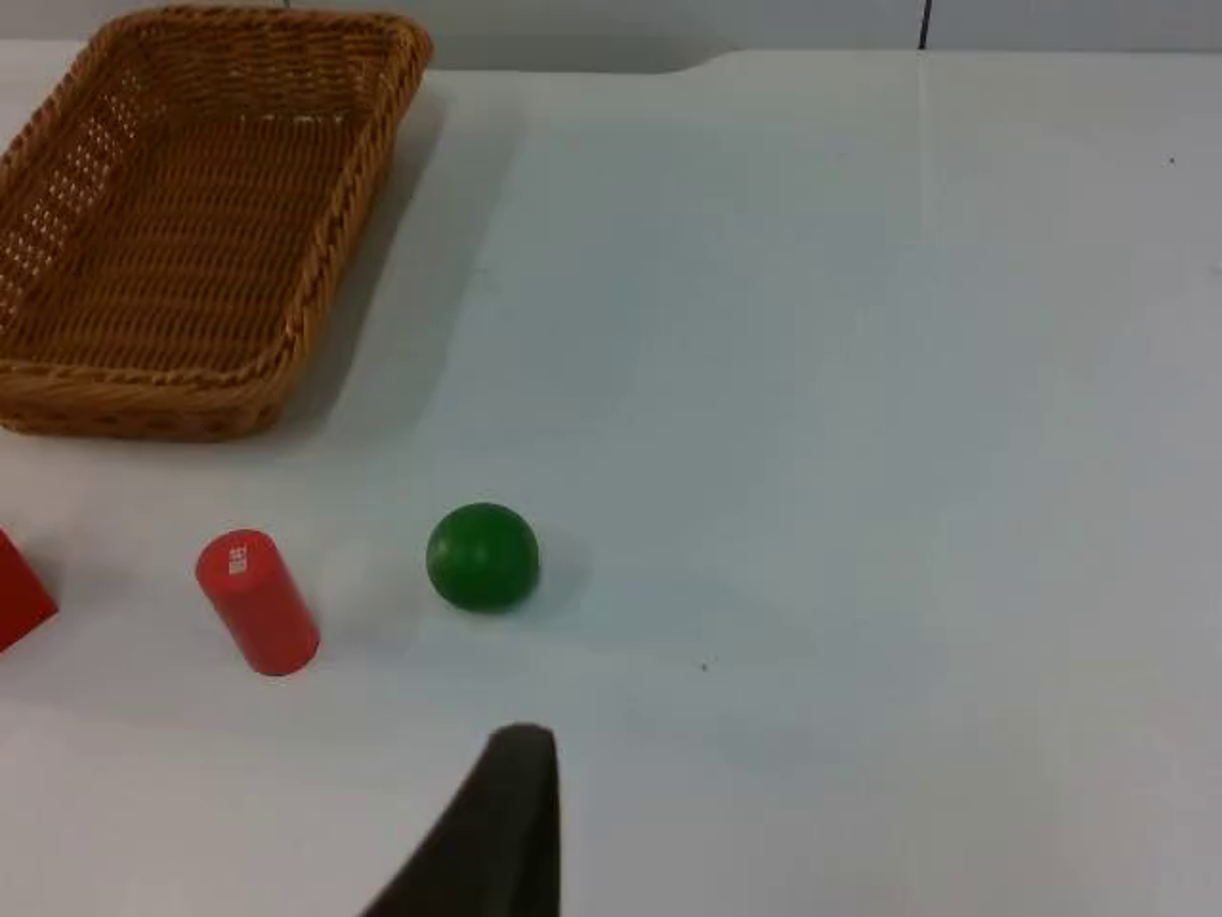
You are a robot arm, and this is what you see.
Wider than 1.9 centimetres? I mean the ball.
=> yes
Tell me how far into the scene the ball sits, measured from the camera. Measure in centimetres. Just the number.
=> 43.9
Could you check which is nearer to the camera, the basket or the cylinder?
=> cylinder
